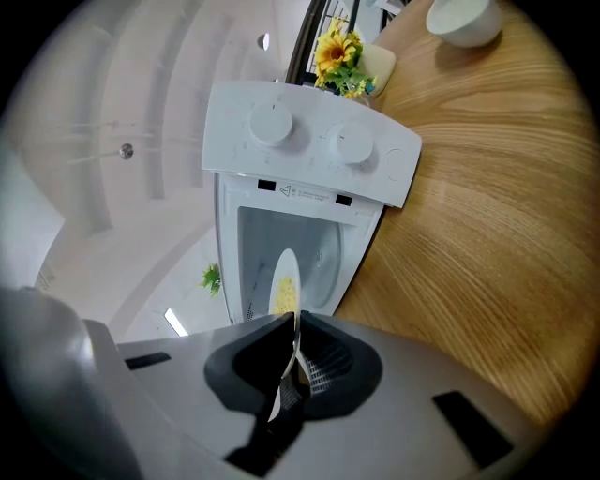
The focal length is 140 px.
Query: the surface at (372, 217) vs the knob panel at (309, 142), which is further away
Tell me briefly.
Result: Looks like the surface at (372, 217).
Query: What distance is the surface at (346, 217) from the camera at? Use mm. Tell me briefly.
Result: Looks like 189 mm.
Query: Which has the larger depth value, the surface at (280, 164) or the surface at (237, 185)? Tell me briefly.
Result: Looks like the surface at (237, 185).
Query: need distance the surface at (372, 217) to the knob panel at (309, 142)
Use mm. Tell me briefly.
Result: Around 135 mm, point to point.
